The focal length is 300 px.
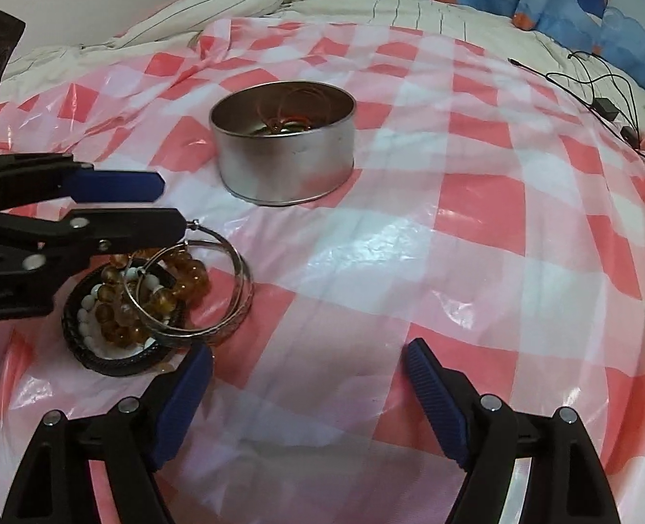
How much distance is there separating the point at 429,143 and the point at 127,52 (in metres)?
0.600

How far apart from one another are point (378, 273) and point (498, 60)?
0.492 metres

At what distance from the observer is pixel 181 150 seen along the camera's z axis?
20.4 cm

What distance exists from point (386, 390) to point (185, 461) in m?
0.088

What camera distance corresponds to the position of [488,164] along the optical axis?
17.6 cm

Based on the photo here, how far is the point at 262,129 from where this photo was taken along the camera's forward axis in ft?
0.717

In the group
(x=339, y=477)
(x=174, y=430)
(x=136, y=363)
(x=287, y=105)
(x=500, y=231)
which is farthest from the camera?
(x=287, y=105)

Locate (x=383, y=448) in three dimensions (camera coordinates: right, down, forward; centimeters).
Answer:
(2.4, 7.2, 9.6)

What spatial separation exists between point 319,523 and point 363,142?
24.1 cm

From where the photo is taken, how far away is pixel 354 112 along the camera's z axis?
0.164 m

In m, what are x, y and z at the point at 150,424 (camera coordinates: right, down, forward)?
(-0.047, 0.045, 0.062)

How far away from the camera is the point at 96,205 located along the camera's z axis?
12.6 cm

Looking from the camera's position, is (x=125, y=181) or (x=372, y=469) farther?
(x=125, y=181)

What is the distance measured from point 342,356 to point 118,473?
97 millimetres

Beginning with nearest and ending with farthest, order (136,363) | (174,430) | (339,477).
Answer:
(174,430) < (339,477) < (136,363)

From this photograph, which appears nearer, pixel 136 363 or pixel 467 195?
pixel 136 363

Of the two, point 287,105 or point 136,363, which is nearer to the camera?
point 136,363

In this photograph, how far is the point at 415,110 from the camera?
24.3cm

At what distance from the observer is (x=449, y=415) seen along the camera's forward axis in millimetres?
73

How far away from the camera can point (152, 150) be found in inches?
7.95

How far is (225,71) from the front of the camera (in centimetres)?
32.0

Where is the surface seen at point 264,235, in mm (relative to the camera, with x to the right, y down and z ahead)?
(-33, -15, 166)

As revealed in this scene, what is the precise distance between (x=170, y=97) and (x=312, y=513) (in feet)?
1.231
